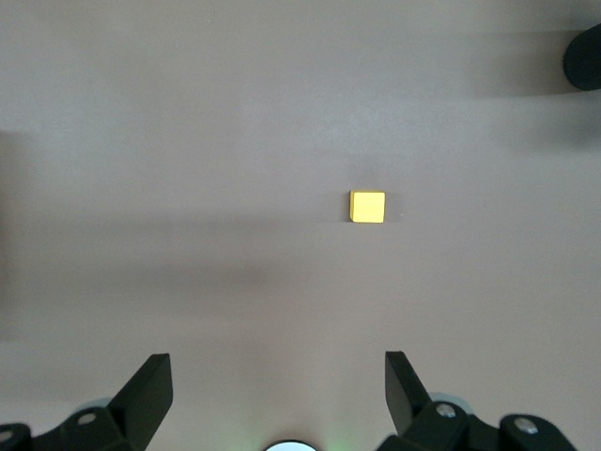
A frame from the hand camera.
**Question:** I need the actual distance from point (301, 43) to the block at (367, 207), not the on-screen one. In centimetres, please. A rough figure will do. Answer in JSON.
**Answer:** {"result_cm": 29}

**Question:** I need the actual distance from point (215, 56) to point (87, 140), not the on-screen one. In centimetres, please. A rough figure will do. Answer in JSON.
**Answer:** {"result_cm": 27}

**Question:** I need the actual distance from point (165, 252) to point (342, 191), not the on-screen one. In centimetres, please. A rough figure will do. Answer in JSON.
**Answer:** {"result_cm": 34}

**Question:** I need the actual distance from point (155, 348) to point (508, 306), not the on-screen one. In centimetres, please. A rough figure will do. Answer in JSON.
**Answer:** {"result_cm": 67}

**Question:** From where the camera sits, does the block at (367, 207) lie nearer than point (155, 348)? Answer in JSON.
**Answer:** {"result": true}

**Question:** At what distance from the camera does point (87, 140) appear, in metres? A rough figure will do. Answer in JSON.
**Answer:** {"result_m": 0.63}

